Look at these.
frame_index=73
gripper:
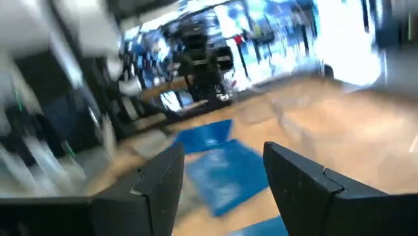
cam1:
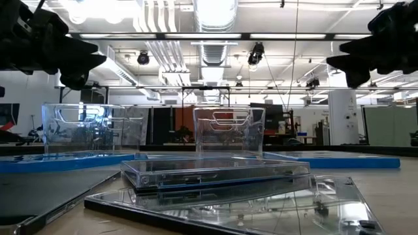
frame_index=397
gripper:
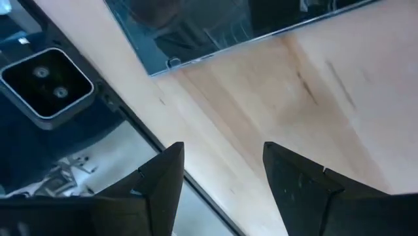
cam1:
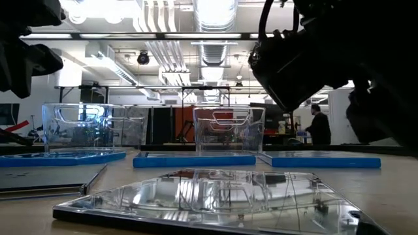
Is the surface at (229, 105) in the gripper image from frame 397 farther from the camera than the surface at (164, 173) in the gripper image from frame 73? yes
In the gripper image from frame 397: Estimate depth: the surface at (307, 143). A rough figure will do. 116 millimeters
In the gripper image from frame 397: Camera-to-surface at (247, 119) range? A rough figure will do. 126 millimeters
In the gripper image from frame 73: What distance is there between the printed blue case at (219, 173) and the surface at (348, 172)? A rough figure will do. 213 millimeters
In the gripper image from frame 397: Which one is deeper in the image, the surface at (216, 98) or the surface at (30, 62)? the surface at (30, 62)
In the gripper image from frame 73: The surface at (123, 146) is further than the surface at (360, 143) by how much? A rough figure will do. 370 millimeters
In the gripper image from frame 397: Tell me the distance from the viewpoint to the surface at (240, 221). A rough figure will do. 219 millimeters
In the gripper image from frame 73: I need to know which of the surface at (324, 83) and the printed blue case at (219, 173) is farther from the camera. the surface at (324, 83)
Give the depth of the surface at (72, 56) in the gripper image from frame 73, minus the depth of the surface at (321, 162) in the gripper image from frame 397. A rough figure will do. 566 millimeters
